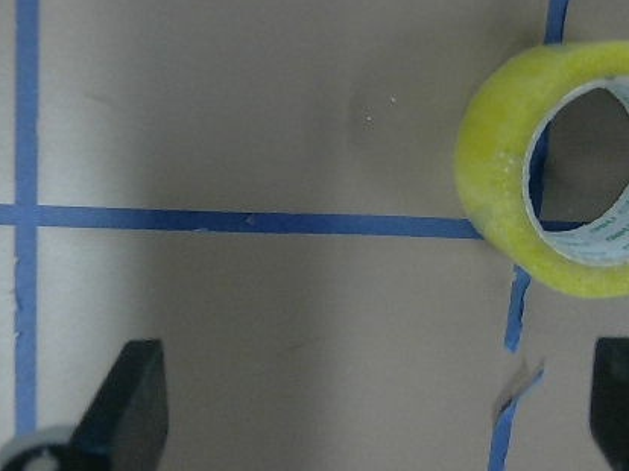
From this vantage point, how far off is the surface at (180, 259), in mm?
Its depth is about 340 mm.
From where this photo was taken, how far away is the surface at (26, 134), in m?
Somewhere near 0.319 m.
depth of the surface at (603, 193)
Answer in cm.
Estimated at 35.5 cm.
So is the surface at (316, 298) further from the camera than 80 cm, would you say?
No
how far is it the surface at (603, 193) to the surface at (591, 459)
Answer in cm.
Approximately 14.7 cm.
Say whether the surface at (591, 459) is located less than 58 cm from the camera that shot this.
Yes
